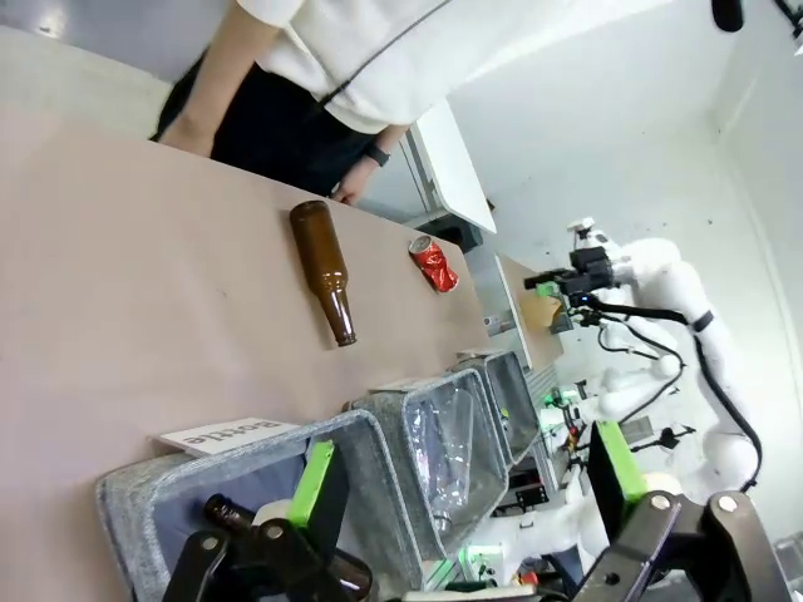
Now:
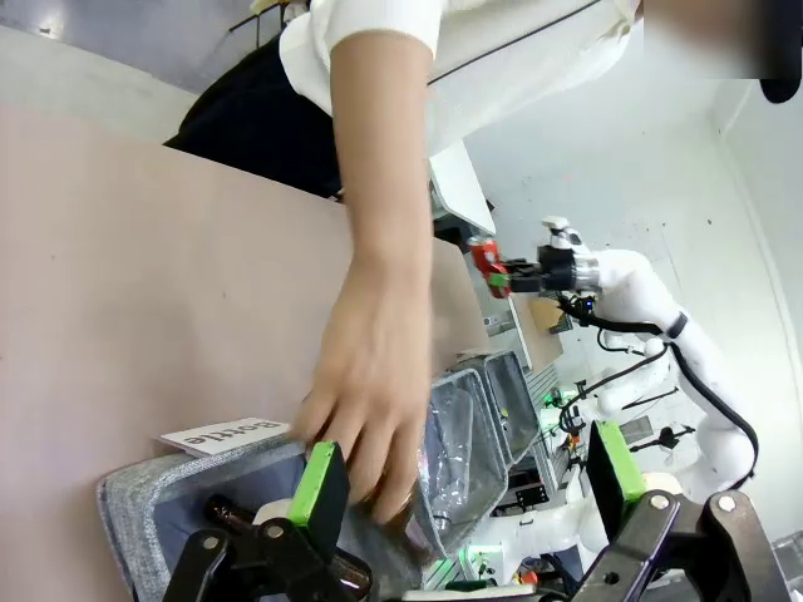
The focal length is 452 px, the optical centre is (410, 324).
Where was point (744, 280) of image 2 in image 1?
[744, 280]
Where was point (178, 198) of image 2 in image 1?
[178, 197]
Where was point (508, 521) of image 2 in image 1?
[508, 521]
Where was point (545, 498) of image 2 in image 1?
[545, 498]
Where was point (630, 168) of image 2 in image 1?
[630, 168]
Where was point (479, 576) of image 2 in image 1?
[479, 576]
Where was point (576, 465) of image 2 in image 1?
[576, 466]
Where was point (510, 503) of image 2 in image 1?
[510, 503]
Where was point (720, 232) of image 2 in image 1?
[721, 232]
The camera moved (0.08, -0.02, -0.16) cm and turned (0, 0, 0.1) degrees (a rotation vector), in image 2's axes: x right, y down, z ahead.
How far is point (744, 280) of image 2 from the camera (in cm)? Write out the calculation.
Match in image 1: (744, 280)
Lens distortion: too large to triangulate
Depth ≈ 284.0 cm
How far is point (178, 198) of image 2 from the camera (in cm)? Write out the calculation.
Match in image 1: (178, 197)
Lens distortion: too large to triangulate
Depth ≈ 42.0 cm
